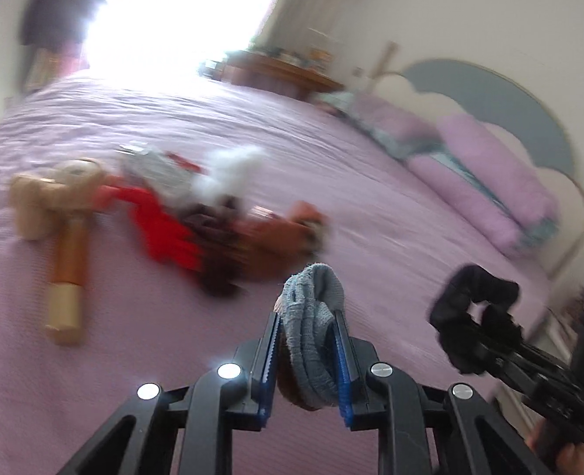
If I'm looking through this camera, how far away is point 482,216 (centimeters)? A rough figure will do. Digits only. 77
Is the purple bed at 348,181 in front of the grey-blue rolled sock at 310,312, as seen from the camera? no
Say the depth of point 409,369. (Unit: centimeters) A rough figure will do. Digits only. 23
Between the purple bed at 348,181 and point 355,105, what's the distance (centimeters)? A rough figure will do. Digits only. 98
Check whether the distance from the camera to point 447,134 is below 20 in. no
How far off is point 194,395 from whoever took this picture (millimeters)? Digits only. 65
